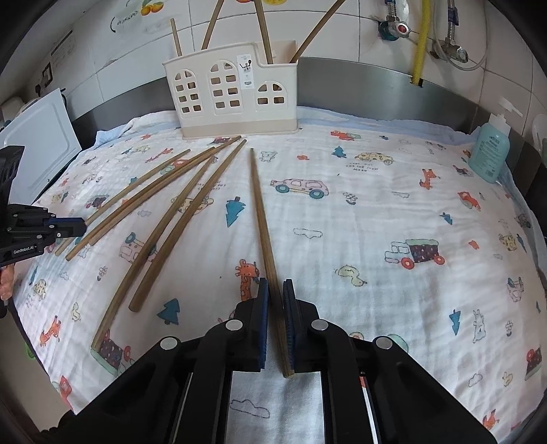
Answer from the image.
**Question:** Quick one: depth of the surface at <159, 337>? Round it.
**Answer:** 11 cm

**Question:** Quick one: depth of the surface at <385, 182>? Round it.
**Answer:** 20 cm

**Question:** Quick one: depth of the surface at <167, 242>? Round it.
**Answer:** 16 cm

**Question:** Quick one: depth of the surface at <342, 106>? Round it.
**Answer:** 34 cm

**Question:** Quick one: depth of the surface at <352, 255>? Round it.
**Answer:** 14 cm

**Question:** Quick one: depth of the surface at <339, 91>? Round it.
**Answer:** 32 cm

